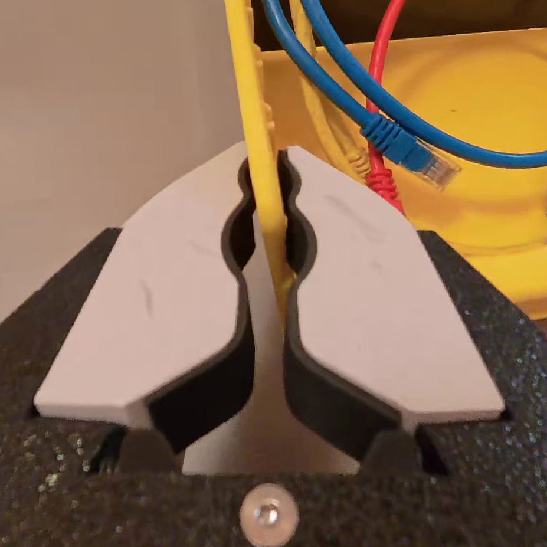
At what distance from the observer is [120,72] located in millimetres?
226

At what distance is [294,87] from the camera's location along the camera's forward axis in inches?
8.60

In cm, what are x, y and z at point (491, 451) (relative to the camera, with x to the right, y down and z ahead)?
(2.7, 2.1, 6.4)

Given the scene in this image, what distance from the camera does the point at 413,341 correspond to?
2.95 inches

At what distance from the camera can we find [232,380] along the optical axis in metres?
0.075

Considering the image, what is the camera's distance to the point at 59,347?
74mm

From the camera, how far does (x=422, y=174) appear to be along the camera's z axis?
0.172 metres

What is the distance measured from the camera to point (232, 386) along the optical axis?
7.5 cm

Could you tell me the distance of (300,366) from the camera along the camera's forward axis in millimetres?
75

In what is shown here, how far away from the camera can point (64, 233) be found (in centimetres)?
19.8
